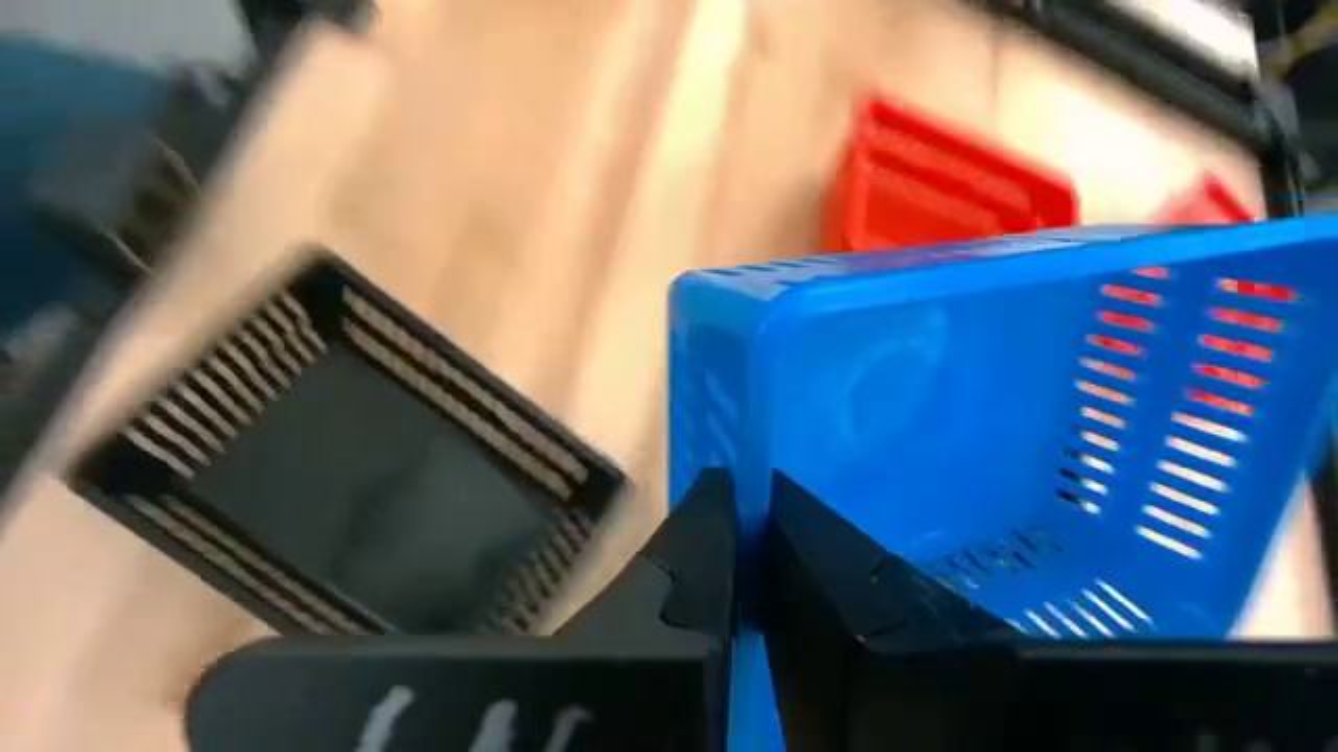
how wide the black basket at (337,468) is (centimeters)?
11.2 centimeters
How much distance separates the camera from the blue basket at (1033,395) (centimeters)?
18.6 centimeters
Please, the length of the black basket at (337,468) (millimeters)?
160 millimeters
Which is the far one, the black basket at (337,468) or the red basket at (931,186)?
The red basket
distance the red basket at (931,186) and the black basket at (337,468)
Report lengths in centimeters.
36.1 centimeters
